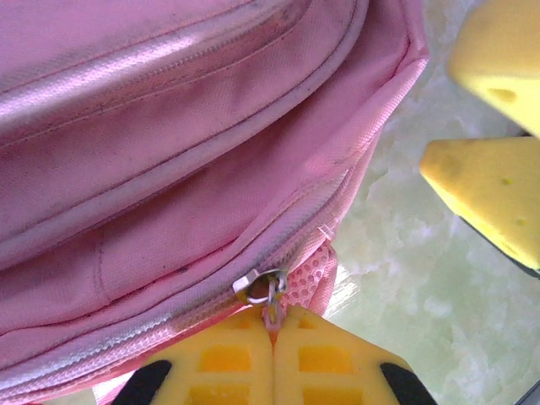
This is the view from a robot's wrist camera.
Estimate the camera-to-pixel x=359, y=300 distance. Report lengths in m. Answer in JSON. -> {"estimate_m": 0.219}
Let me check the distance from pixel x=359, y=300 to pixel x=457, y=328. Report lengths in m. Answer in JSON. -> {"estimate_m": 0.089}
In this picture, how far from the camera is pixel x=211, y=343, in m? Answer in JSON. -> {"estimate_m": 0.071}
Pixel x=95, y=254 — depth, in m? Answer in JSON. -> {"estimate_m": 0.096}
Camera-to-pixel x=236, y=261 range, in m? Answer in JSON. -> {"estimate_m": 0.087}
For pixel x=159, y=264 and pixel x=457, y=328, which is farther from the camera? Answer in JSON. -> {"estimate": "pixel x=457, y=328"}
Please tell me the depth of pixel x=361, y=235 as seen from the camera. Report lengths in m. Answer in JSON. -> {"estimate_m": 0.220}
